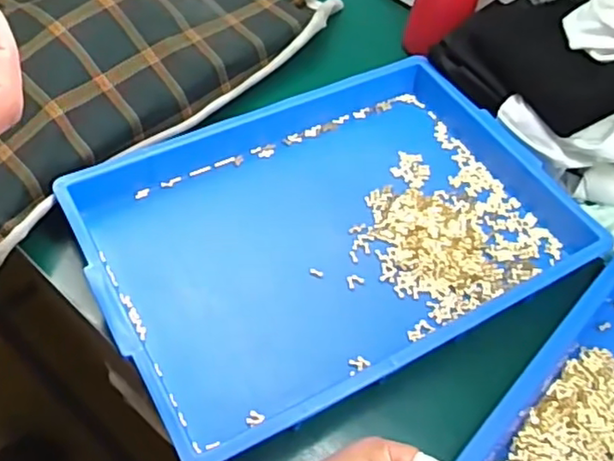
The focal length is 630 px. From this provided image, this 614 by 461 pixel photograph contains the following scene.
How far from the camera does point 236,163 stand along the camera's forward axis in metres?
0.642

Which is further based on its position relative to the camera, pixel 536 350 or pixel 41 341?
pixel 41 341

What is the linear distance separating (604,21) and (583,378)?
33.7cm

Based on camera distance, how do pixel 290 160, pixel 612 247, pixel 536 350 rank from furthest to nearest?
pixel 290 160 → pixel 612 247 → pixel 536 350

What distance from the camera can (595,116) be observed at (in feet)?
1.983

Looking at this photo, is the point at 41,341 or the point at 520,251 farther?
the point at 41,341

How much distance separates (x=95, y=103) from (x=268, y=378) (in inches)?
12.20

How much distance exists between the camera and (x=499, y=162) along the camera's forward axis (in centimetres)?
67.0

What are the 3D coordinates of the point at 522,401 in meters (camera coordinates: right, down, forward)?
(0.170, 0.135, 0.512)

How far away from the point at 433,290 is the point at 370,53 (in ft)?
1.128

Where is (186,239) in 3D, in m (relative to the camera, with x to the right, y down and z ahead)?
(-0.115, 0.009, 0.592)

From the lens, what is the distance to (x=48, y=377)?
129.2cm

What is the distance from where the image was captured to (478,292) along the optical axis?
1.905 ft

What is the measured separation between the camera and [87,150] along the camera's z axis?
1.909 ft

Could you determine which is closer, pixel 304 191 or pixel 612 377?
pixel 612 377

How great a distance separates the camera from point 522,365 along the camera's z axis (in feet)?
1.705

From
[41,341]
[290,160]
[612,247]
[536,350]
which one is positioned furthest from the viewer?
[41,341]

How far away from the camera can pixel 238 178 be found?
633 mm

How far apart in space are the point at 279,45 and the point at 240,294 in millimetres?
310

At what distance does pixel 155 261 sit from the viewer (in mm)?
570

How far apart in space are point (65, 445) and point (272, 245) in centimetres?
92.4

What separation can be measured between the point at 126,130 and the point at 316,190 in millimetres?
196

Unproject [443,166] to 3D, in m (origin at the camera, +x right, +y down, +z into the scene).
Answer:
(0.143, -0.067, 0.672)
